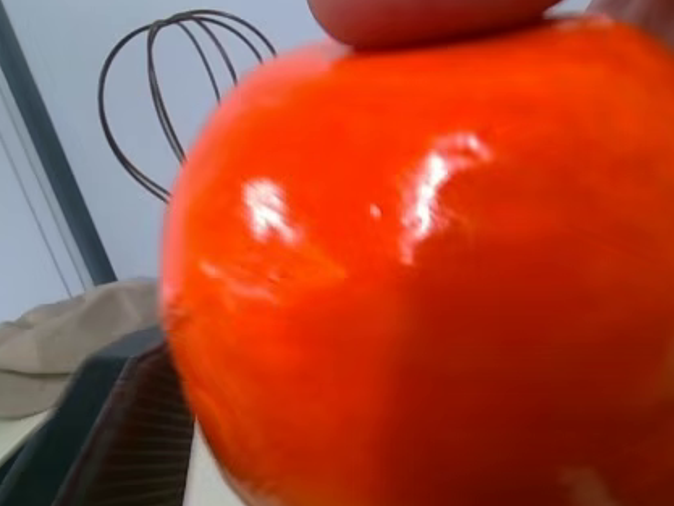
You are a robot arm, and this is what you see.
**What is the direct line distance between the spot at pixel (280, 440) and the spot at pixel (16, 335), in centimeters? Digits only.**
59.5

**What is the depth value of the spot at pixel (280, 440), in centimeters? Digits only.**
5.9

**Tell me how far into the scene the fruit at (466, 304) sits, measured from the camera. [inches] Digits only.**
2.1

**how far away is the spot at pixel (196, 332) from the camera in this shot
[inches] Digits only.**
2.5

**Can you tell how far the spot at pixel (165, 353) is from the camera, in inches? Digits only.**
2.9

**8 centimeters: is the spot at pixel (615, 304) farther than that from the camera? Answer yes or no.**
no

